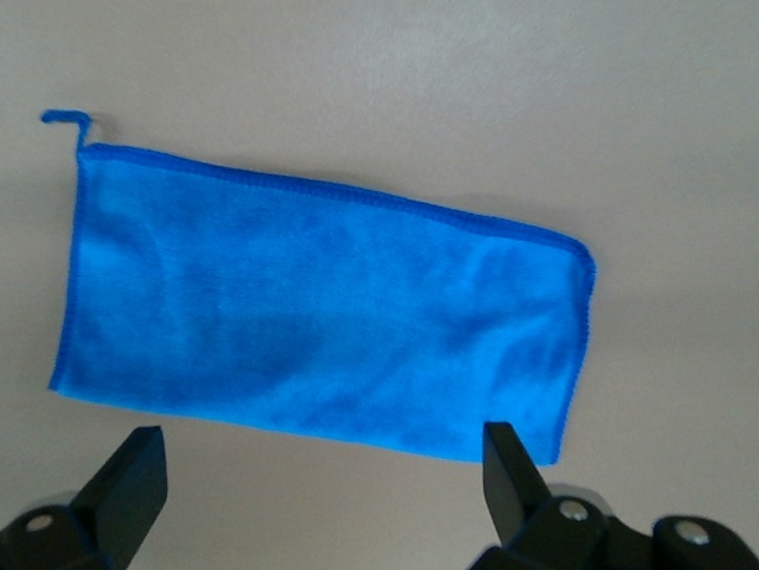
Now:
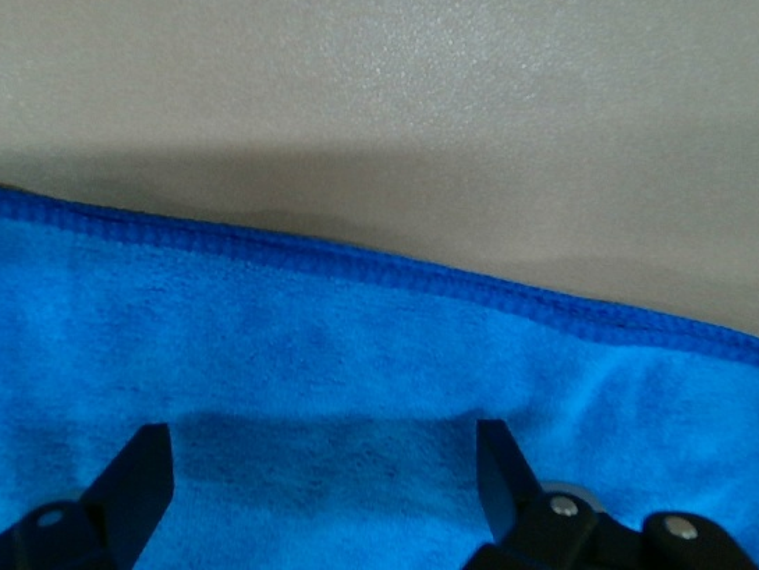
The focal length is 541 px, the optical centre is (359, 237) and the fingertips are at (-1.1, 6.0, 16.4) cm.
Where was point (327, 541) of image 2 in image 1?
[345, 342]
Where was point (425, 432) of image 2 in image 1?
[395, 281]
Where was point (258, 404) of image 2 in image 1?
[311, 267]
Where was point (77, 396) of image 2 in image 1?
[221, 263]
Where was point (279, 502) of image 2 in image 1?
[321, 319]
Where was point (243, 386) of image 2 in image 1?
[304, 258]
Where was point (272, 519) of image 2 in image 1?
[317, 329]
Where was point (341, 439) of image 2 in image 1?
[353, 286]
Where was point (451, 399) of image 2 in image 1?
[408, 264]
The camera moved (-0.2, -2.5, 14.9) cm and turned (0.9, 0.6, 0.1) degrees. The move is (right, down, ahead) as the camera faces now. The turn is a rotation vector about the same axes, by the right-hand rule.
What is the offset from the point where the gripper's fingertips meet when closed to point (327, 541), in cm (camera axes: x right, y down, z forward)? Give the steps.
Same point in image 1: (345, 342)
Lens distortion: small
With the camera's turn undone = (345, 342) rotated by (-0.9, -0.6, -0.1) degrees = (339, 351)
Parallax in y = 351 - 541 = -190 px
Pixels from centre = 351 - 237 = 114 px
Depth = (focal length * move down - pixels from centre * move ahead) / parallax = (541 * (-2.5) - 114 * 14.9) / (-190) = (-1352.5 - 1698.6) / (-190) = -3051.1 / (-190) = 16.1 cm
Right of the camera = (x - centre x) * depth / focal length = (327 - 359) * 16.1 / 541 = -1.0 cm
Down from the camera = (y - centre y) * depth / focal length = (541 - 237) * 16.1 / 541 = 9.0 cm
Offset = (right, down, depth) - fingertips = (-1.0, 9.0, 16.1) - (-1.1, 6.0, 16.4) = (0.1, 3.0, -0.3) cm
Would closing now pinch that exact spot? no
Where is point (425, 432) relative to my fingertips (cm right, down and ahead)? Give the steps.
Same point in image 1: (395, 281)
Lens distortion: small
With the camera's turn undone = (395, 281) rotated by (-0.9, -0.6, -0.1) degrees = (389, 289)
Parallax in y = 289 - 432 = -143 px
Pixels from centre = 289 - 237 = 52 px
Depth = (focal length * move down - pixels from centre * move ahead) / parallax = (541 * (-2.5) - 52 * 14.9) / (-143) = (-1352.5 - 774.8) / (-143) = -2127.3 / (-143) = 14.9 cm
Right of the camera = (x - centre x) * depth / focal length = (425 - 359) * 14.9 / 541 = 1.8 cm
Down from the camera = (y - centre y) * depth / focal length = (432 - 237) * 14.9 / 541 = 5.4 cm
Offset = (right, down, depth) - fingertips = (1.8, 5.4, 14.9) - (-1.1, 6.0, 16.4) = (2.9, -0.6, -1.5) cm
Would closing now pinch that exact spot? maybe
